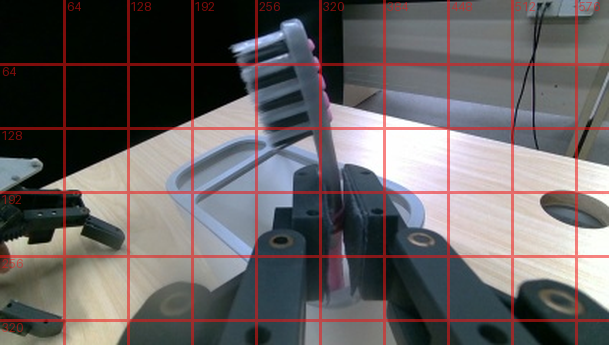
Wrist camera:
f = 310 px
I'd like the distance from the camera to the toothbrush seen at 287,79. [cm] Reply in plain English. About 8.4 cm from the camera.
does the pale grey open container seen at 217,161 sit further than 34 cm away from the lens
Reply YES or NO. NO
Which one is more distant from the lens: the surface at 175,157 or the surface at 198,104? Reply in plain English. I'd go with the surface at 198,104.
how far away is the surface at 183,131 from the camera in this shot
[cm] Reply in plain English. Its depth is about 53.9 cm.
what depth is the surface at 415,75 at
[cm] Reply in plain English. I'd estimate 146.6 cm.
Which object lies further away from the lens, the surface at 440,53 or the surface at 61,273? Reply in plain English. The surface at 440,53 is further.
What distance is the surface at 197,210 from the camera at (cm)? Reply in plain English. Looks like 16.6 cm.
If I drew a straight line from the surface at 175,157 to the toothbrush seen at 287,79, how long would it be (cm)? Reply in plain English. 42.5 cm
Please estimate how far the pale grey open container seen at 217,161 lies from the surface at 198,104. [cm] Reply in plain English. Close to 106.9 cm.
